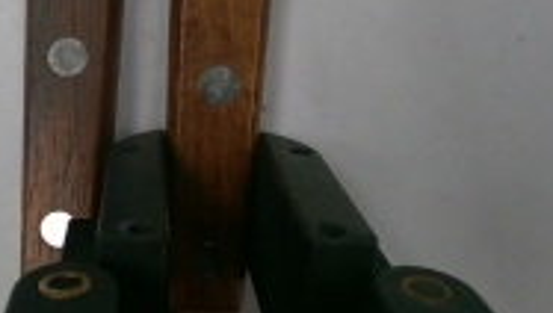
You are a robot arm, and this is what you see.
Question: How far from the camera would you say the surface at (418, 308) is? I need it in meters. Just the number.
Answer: 0.069

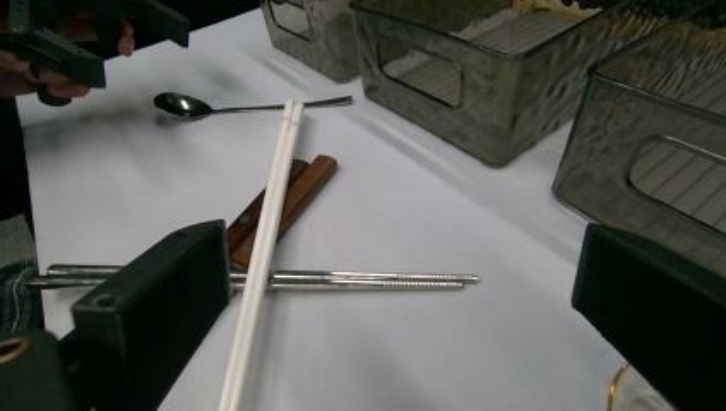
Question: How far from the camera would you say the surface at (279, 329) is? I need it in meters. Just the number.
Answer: 0.185

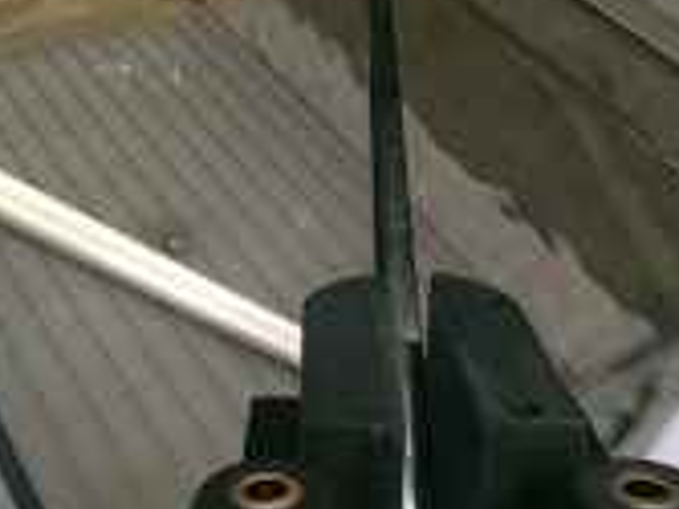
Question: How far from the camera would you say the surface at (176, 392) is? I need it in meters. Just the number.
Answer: 0.230

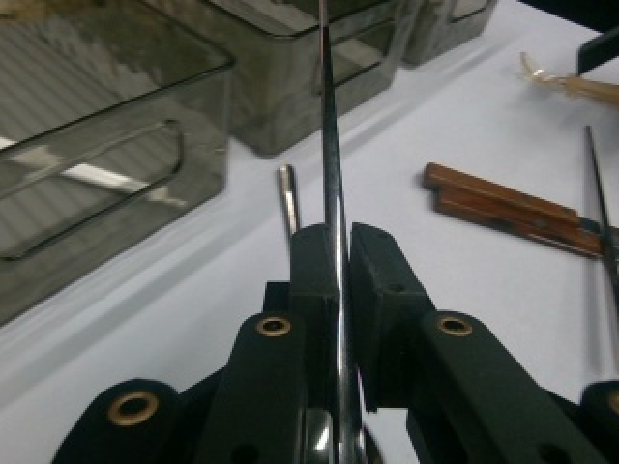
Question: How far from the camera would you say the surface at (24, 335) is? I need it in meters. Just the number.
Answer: 0.167

